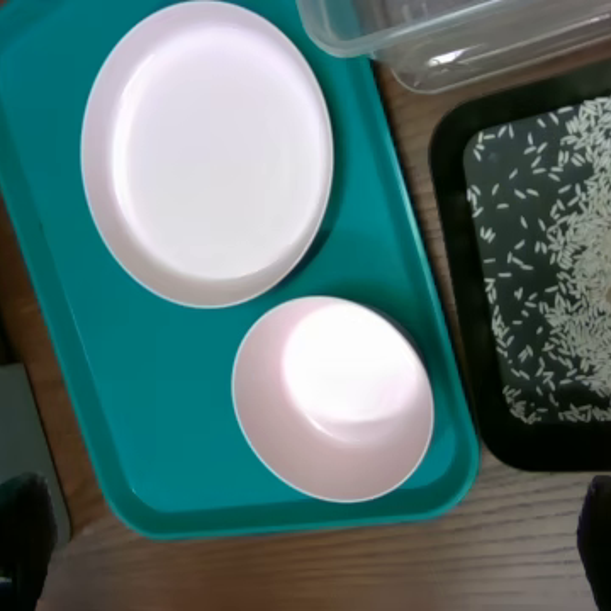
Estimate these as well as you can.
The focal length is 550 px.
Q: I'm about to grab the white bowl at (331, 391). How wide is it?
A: Approximately 0.124 m
